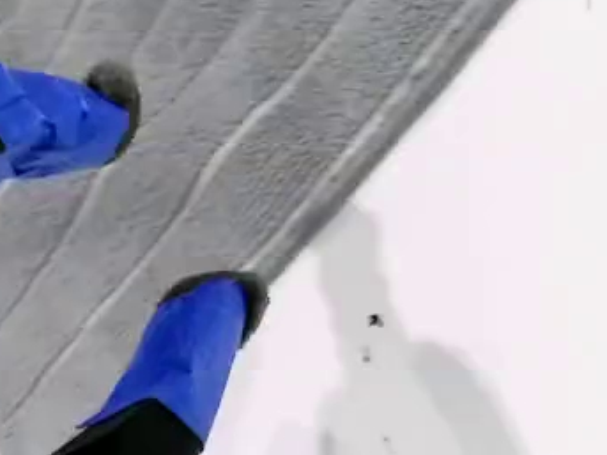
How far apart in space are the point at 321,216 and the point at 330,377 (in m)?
0.039

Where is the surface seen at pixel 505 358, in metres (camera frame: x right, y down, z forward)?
(0.043, 0.028, 0.171)

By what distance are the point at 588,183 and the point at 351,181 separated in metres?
0.052

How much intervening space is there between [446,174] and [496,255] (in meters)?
0.022

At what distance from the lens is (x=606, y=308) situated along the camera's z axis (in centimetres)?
16.1

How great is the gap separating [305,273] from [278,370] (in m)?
0.026

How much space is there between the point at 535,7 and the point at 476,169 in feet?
0.121

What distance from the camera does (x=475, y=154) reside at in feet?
0.584

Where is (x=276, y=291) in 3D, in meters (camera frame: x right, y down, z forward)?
(-0.007, 0.016, 0.203)

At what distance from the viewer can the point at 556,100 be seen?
170mm

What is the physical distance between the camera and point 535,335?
0.168m

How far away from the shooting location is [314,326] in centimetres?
19.7

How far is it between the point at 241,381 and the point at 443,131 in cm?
8.2

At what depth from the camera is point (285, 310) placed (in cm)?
20.1

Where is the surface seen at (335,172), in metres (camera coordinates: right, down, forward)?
(0.007, -0.013, 0.187)

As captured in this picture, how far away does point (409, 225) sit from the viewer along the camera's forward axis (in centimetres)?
18.5

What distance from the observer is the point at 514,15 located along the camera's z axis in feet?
0.568

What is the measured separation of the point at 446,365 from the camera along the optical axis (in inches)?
7.01
